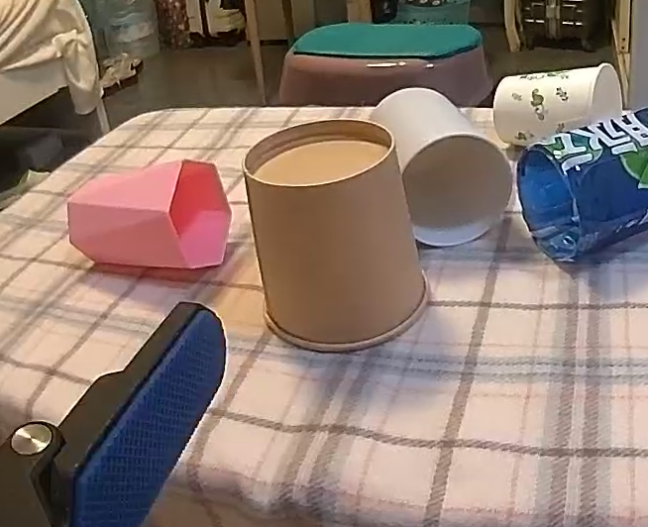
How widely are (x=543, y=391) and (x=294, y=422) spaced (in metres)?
0.108

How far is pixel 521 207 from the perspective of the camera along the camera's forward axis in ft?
1.132

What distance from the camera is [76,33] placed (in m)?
1.729

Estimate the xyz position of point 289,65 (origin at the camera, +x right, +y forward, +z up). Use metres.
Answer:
(-0.061, 0.942, 0.309)

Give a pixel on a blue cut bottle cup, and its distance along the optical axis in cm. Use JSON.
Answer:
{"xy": [616, 183], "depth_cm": 28.6}

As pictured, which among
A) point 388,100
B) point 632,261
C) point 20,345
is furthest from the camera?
point 388,100

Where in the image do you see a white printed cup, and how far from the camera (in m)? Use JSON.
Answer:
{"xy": [557, 104], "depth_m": 0.385}

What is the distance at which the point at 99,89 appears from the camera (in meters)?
1.871

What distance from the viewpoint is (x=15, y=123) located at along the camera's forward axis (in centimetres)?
200.7

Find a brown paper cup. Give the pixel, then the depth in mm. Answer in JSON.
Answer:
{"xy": [331, 243], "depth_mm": 271}

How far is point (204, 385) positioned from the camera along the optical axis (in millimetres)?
112

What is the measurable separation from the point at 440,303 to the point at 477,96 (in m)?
0.653

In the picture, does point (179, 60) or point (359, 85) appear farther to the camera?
point (179, 60)

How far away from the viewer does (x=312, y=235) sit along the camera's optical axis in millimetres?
270

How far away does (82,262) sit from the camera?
15.75 inches

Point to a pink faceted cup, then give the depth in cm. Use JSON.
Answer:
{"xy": [153, 218], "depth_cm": 33.7}

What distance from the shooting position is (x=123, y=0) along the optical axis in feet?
8.983

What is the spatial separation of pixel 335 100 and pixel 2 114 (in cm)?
119.1

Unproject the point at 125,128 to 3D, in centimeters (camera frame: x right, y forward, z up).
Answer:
(-21.2, 60.7, 12.9)

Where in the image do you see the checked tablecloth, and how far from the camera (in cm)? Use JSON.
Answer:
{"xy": [532, 411], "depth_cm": 24.2}

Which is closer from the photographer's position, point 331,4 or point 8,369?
point 8,369

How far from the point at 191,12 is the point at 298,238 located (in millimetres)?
2965
